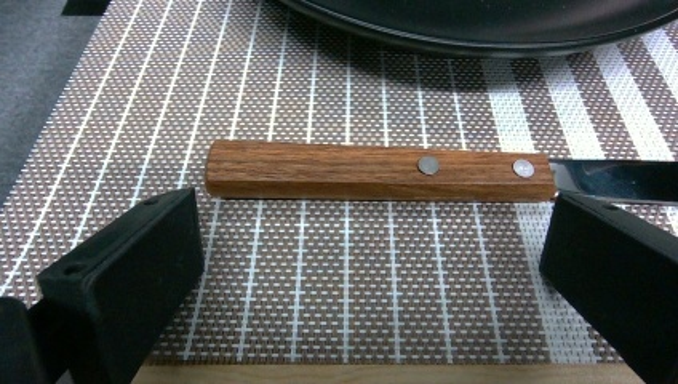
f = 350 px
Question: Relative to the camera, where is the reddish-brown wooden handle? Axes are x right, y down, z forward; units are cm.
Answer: (-2.2, -0.6, 9.4)

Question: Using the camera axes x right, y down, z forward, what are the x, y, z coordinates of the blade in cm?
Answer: (8.4, -0.4, 10.4)

